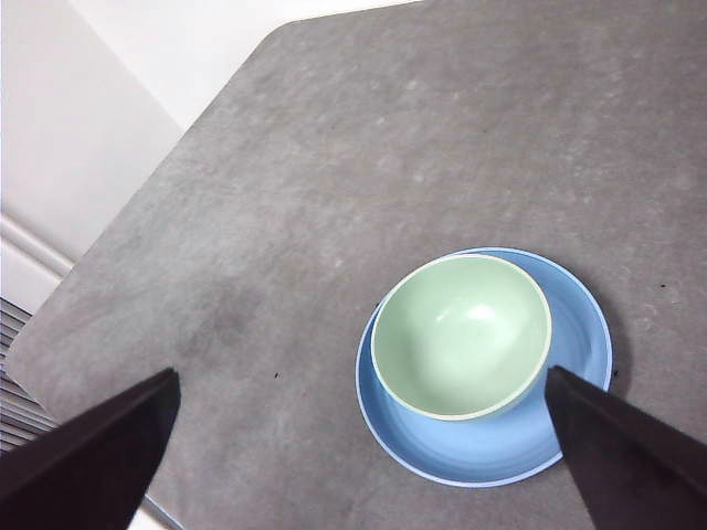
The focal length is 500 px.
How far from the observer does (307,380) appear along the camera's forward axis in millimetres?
468

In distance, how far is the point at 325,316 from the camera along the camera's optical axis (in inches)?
19.78

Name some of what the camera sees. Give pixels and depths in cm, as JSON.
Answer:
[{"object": "green bowl", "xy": [463, 335], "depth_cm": 42.7}, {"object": "blue plate", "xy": [574, 332], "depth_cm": 38.2}]

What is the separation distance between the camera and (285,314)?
20.78 inches

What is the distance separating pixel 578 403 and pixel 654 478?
2.3 cm

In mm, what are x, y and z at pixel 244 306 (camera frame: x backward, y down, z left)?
(-562, 48, 133)

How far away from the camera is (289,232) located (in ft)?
1.981

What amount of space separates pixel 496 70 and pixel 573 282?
339 mm

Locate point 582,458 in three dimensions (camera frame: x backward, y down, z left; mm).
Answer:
(-104, 41, -46)

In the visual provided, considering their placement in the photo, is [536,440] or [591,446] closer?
[591,446]

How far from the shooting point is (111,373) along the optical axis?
0.593 m

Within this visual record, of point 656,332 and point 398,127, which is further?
point 398,127

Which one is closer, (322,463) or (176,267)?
(322,463)

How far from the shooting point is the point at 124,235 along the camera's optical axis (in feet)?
2.503

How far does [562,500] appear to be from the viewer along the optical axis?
33.0 centimetres

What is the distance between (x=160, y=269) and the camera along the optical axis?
67.2cm

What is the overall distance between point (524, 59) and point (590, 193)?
0.235 metres

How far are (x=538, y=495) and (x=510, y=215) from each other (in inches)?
9.72
